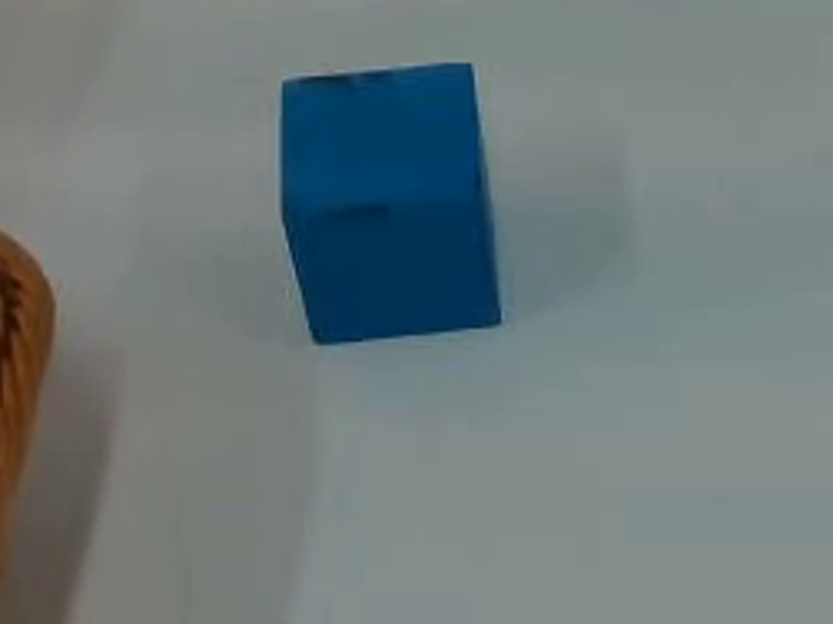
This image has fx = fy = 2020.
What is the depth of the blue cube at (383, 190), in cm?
51.7
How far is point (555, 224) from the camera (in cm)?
55.5
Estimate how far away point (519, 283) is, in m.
0.541
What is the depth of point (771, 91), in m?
0.587
